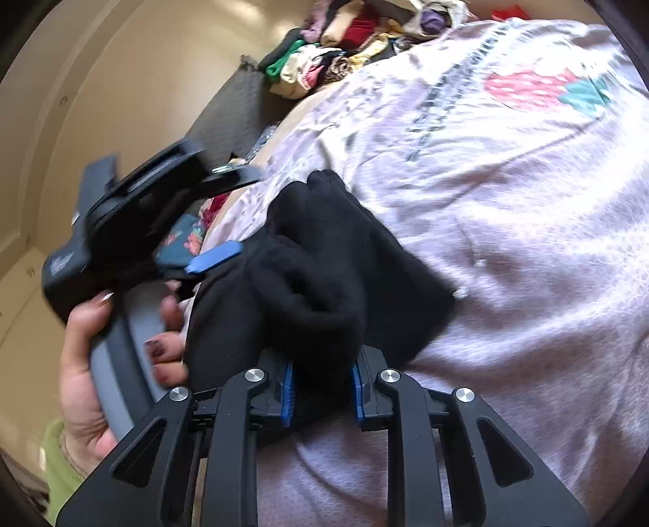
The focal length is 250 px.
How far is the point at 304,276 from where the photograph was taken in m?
0.095

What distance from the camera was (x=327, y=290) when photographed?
8.9 cm

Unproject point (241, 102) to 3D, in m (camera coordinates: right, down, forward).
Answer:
(-0.632, -1.277, 1.564)

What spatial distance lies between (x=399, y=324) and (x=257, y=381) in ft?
0.200

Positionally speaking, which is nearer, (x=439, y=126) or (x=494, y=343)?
(x=494, y=343)

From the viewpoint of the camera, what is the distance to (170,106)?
156.5 centimetres

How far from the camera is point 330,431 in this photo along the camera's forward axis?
10.6 cm

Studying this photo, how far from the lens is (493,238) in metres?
0.089

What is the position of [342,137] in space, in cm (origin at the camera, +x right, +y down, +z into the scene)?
(3.0, -19.2, 33.8)

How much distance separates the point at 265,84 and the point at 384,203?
1.972 m

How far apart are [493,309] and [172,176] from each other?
165 millimetres

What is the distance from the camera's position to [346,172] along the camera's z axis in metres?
0.255

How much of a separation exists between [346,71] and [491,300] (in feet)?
5.042

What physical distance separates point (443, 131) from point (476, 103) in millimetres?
42

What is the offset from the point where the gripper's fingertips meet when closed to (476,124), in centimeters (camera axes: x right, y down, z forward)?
(10.9, -13.7, 0.2)

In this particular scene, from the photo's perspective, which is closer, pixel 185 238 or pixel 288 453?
pixel 288 453

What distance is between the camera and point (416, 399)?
6.2 centimetres

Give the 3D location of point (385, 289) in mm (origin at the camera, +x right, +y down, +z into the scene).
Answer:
(27, 10, 102)

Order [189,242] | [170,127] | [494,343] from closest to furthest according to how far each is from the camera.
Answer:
[494,343] < [189,242] < [170,127]

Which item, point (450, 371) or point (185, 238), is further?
point (185, 238)

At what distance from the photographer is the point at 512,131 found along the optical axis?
104 millimetres

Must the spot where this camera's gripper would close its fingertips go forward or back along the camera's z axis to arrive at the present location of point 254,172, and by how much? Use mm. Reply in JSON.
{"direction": "forward", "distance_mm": 41}

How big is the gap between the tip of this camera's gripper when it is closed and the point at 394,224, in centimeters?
8.0

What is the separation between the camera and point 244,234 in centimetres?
51.1

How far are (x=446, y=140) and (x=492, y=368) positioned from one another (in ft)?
0.506

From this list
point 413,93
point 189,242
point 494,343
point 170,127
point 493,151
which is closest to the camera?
point 494,343

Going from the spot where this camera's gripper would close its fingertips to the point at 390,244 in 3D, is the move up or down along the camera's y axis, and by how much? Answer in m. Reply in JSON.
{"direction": "up", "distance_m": 0.047}
